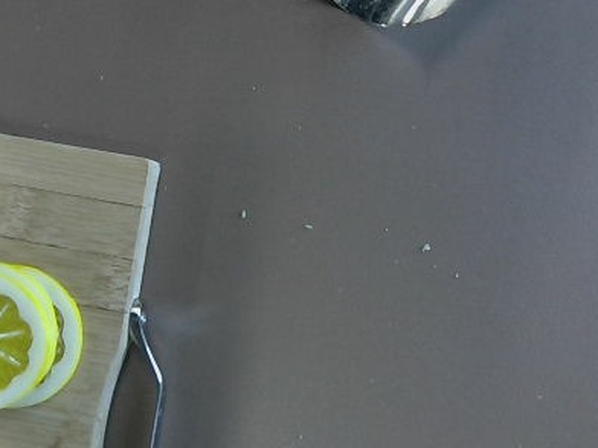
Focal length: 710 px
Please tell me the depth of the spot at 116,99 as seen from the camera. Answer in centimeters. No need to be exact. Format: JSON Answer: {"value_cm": 31}
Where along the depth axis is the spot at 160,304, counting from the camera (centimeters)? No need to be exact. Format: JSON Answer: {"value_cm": 31}
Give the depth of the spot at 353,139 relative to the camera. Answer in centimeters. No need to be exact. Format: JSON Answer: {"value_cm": 31}
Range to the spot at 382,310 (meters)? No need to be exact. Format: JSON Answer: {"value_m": 0.31}
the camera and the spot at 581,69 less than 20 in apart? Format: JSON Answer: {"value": true}
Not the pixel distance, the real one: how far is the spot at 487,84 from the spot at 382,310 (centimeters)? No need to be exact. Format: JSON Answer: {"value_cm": 11}
